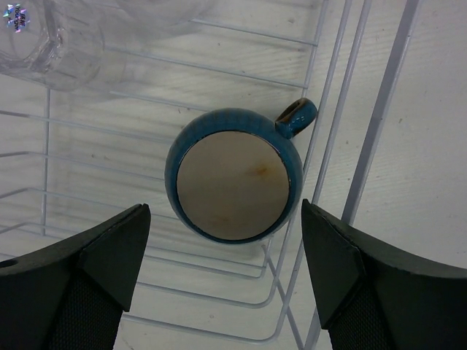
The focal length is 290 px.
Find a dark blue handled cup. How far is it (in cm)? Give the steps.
Location: (234, 171)
Edges: (166, 185), (301, 167)
Span in pixels = √((301 - 166)² + (185 - 167)²) = 136 px
Real span ≈ 7.7 cm
Distance = focal length · real span / span in pixels = 290 · 7.7 / 136 = 16.4 cm
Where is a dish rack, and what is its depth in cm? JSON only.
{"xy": [59, 205], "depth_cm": 25.8}
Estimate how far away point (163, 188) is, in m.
0.247
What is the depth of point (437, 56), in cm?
20.8
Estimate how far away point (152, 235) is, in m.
0.259
